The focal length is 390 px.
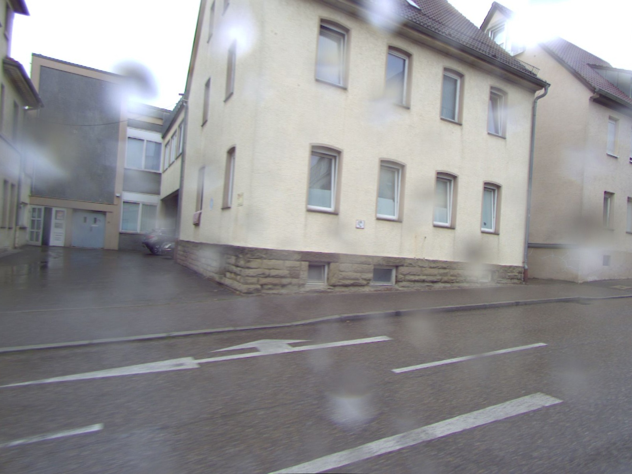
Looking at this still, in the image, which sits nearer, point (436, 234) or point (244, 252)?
point (244, 252)

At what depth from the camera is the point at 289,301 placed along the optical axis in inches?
356

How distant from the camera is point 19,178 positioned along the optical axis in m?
19.6

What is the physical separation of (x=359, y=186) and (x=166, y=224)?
51.0 ft

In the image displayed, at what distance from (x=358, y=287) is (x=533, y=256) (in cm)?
1042

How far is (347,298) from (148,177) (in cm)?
1904

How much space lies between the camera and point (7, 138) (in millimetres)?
16666

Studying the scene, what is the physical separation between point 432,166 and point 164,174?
16035 millimetres

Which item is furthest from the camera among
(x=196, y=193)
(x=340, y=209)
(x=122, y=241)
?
(x=122, y=241)

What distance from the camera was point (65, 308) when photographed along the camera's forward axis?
6859 millimetres

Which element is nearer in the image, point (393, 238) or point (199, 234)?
point (393, 238)

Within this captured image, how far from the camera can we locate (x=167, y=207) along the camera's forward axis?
2511 centimetres

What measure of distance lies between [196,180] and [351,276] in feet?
24.5

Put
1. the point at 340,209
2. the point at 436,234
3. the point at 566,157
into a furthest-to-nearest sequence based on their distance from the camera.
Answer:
the point at 566,157, the point at 436,234, the point at 340,209

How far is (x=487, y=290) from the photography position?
1085 cm

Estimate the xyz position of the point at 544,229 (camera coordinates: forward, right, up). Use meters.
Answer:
(16.29, 9.70, 0.32)

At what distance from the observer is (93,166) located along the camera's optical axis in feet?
75.6

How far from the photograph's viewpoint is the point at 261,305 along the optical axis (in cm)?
900

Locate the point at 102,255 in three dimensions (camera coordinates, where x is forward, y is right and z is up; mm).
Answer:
(23480, -12700, -1052)

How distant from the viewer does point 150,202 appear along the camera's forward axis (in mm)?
24627

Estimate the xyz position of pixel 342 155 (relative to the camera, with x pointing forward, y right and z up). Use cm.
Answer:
(998, 69, 201)

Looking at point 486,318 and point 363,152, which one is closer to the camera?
point 363,152

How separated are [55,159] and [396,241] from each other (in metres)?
20.8
